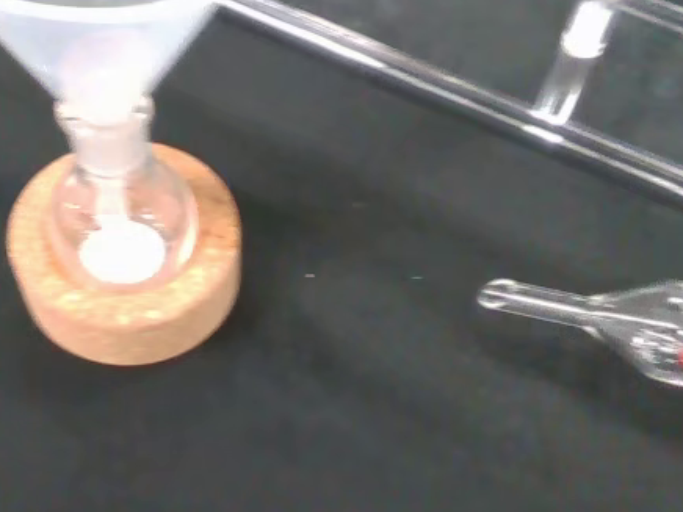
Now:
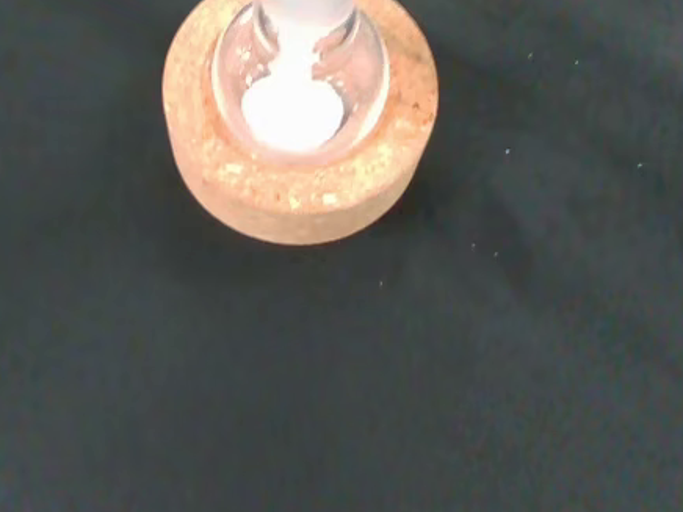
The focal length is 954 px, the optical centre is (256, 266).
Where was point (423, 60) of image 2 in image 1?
[224, 202]
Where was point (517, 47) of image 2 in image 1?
[309, 196]
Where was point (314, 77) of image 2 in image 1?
[131, 218]
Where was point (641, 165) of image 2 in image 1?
[416, 276]
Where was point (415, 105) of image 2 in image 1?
[221, 236]
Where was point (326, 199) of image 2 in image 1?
[151, 314]
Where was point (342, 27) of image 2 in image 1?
[142, 167]
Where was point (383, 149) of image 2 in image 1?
[196, 271]
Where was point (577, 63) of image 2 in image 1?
[357, 204]
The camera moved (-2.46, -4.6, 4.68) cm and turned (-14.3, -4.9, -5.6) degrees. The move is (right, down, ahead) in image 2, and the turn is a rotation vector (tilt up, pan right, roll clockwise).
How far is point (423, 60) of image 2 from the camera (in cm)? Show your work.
Match in image 1: (224, 202)
Lens distortion: small
Without the rotation = (224, 202) rotated by (14.3, 4.9, 5.6) degrees = (325, -45)
Shift in y = -45 − 60 = -105 px
Pixels from centre = -45 − 266 = -311 px
Depth = (focal length × move down − pixels from centre × move ahead) ÷ shift = (954 × (-4.6) − (-311) × 4.68) ÷ (-105) = (-4388.4 − (-1455.48)) ÷ (-105) = -2932.92 ÷ (-105) = 27.9 cm
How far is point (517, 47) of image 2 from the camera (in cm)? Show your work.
Match in image 1: (309, 196)
Lens distortion: small
Without the rotation = (309, 196) rotated by (14.3, 4.9, 5.6) degrees = (416, -45)
Shift in x = 416 − 517 = -101 px
Pixels from centre = 416 − 256 = 160 px
Depth = (focal length × move right − pixels from centre × move ahead) ÷ shift = (954 × (-2.46) − 160 × 4.68) ÷ (-101) = (-2346.84 − 748.8) ÷ (-101) = -3095.64 ÷ (-101) = 30.6 cm
